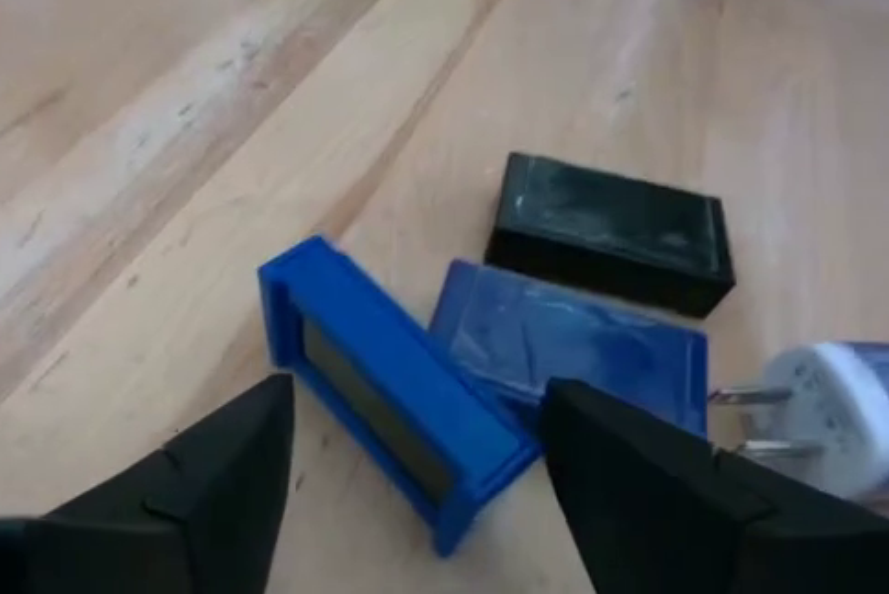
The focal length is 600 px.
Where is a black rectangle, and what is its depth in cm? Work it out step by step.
Pixel: (612, 234)
Edge pixels: (497, 206), (731, 264)
Apparent size = √((731 − 497)² + (264 − 206)²) = 241 px
Real size ≈ 6.0 cm
Distance = focal length × real size ÷ apparent size = 600 × 6.0 ÷ 241 = 14.9 cm
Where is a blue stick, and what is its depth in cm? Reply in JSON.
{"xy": [392, 394], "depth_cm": 10.2}
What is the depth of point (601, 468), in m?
0.083
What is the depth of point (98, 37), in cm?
23.0
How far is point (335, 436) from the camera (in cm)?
13.3
